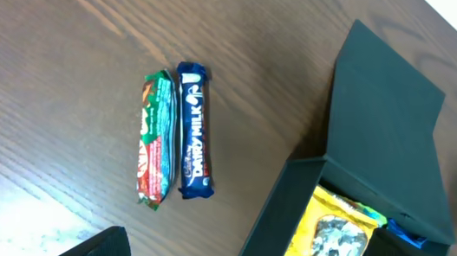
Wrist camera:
The forward offset of the red-green bar at 154,138 from the gripper's fingertips along the gripper's pointing direction is 0.178 m.
Depth-wise, along the approach, the container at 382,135 lies in front of the fingers by 0.252 m.
The axial distance from the jaws to the blue Dairy Milk bar at 193,129 is 0.197 m.
The left/right gap between the gripper fingers and the container measures 0.173 m to the right.
